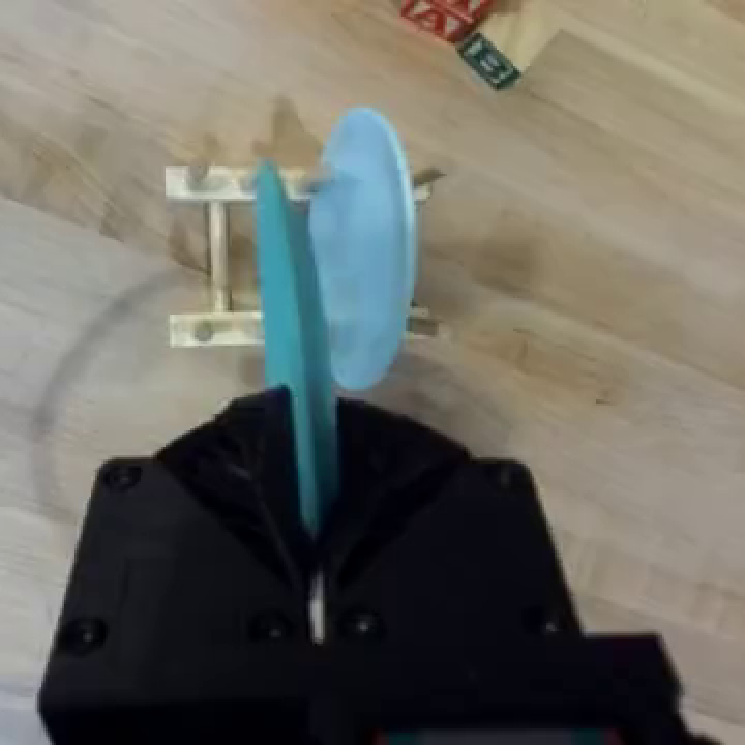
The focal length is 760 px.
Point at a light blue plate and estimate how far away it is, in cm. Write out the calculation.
Pixel: (365, 214)
Endpoints: (356, 108), (371, 385)
Span in the image = sqrt((371 - 356)^2 + (385 - 108)^2) = 277 px
Actual span: about 11.0 cm
Depth = focal length * actual span / span in the image = 760 * 11.0 / 277 = 30.2 cm
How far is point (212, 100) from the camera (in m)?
0.362
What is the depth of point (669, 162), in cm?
40.7
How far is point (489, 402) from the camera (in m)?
0.401
